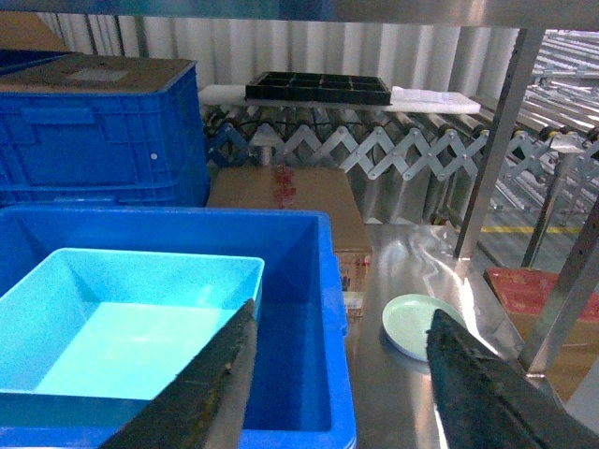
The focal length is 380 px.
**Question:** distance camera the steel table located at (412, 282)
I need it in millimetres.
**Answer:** 979 millimetres

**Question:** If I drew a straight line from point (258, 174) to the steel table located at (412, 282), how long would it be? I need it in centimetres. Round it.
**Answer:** 52 centimetres

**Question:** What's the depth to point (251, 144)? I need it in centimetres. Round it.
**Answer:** 114 centimetres

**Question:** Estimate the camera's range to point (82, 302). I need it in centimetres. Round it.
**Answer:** 61 centimetres

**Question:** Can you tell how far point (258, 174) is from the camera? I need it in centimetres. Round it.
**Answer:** 109 centimetres

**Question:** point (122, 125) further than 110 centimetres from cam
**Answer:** no

